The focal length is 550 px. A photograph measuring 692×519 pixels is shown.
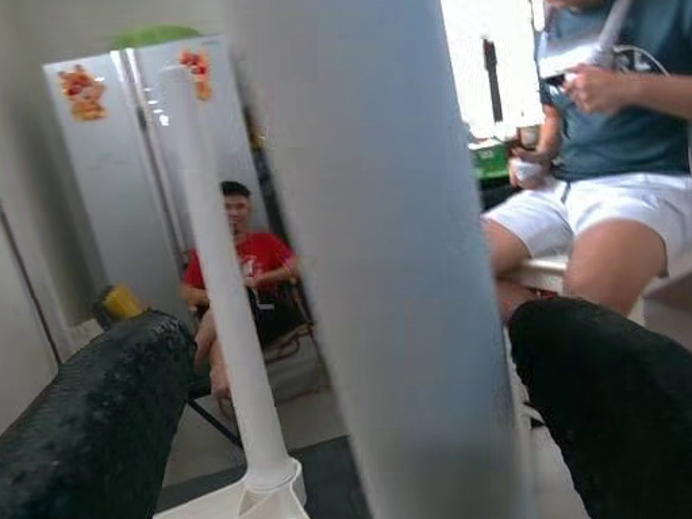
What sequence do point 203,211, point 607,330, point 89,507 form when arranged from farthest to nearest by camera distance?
point 203,211 > point 607,330 > point 89,507

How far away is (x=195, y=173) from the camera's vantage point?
467 mm

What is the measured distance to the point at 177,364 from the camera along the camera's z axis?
0.089m

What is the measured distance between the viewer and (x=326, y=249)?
0.266 feet

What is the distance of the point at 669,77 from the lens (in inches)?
40.54

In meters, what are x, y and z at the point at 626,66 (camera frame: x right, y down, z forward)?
(0.565, -0.389, 1.141)

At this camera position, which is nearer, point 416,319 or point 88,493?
point 88,493

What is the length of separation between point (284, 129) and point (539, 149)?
136.9cm

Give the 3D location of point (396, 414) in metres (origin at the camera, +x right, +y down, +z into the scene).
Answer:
(0.008, 0.024, 0.086)

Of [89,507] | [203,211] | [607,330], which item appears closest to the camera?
[89,507]

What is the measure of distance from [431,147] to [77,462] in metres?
0.060

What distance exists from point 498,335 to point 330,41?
54mm

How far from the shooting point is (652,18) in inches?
43.36

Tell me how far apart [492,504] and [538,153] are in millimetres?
1344

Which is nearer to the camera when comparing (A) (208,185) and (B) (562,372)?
(B) (562,372)

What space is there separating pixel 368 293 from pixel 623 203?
1.165 metres

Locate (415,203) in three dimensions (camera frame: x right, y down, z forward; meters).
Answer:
(0.010, -0.008, 0.078)

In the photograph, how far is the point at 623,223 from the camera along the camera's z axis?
107.7cm

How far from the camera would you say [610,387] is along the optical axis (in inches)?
3.00

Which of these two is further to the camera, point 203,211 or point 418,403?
point 203,211

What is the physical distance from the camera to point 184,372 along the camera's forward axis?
0.301ft

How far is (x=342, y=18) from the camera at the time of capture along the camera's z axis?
0.236 feet
